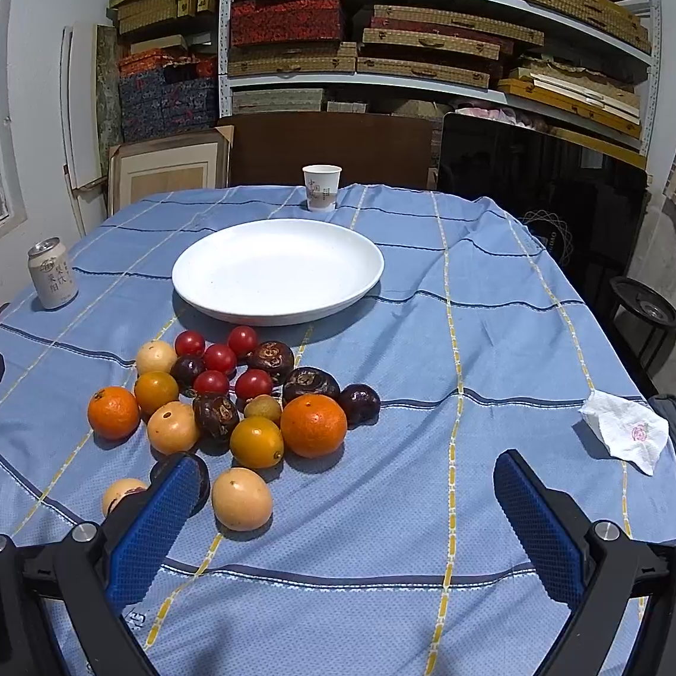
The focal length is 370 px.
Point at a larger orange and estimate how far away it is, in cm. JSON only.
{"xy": [311, 419], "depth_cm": 24.3}
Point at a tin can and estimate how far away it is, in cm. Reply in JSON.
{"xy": [48, 262], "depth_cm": 35.8}
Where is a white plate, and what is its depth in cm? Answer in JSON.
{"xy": [262, 272], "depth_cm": 45.8}
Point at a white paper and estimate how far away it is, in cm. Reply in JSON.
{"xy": [635, 435], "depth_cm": 24.6}
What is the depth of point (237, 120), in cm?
127.9
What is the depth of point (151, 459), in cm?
24.6
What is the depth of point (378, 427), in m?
0.286
